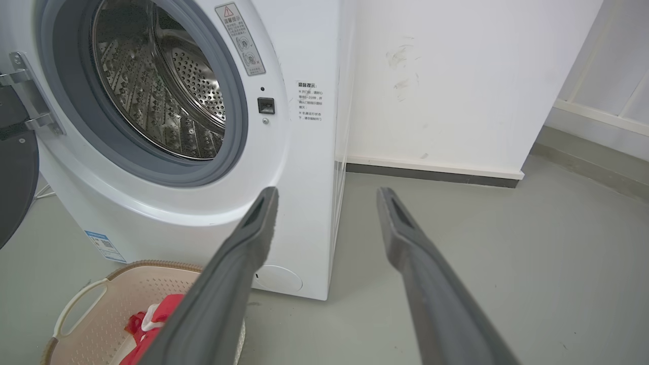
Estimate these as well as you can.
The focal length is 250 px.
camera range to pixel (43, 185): 94cm
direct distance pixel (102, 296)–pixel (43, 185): 86cm
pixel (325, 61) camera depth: 28cm
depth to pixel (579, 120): 115cm
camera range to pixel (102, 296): 47cm
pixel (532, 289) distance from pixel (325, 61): 78cm
